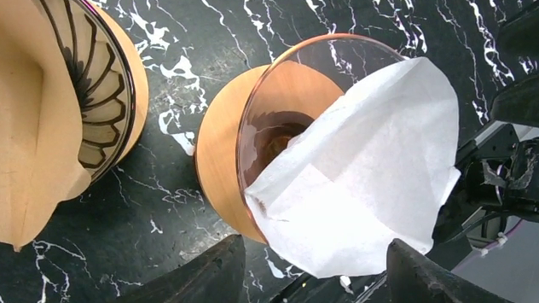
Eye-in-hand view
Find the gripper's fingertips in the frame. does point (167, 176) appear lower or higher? higher
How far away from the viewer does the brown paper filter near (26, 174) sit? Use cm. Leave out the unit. 17.2
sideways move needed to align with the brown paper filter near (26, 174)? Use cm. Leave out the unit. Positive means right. -13.6
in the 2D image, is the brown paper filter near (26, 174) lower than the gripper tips no
